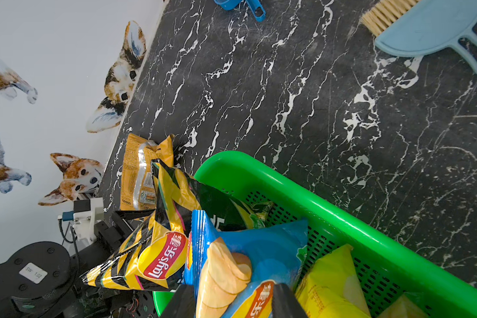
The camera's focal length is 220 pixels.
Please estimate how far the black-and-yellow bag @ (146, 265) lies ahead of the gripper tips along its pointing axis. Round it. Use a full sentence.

Measured along the approach axis, the fingertips are short of the black-and-yellow bag @ (146, 265) by 10 centimeters.

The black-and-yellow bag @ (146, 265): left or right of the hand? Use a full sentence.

The lateral correction needed for the black-and-yellow bag @ (146, 265) is to the left.

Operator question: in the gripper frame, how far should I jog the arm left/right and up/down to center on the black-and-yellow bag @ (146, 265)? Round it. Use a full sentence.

The alignment correction needed for the black-and-yellow bag @ (146, 265) in the gripper's frame is 9 centimeters left and 9 centimeters down.

